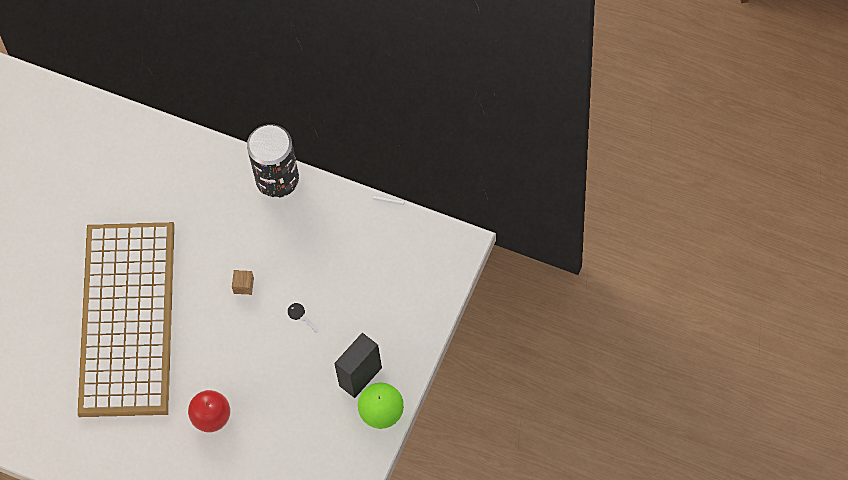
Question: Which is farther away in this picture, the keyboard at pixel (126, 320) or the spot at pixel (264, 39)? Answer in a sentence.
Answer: I think the spot at pixel (264, 39).

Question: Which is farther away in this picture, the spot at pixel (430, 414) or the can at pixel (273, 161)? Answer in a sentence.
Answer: I think the spot at pixel (430, 414).

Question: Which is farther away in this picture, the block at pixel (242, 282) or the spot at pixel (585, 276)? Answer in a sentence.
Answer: I think the spot at pixel (585, 276).

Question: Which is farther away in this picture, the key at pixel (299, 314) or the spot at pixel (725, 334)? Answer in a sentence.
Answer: I think the spot at pixel (725, 334).

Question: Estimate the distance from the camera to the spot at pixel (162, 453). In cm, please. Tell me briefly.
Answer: Depth: 332cm.

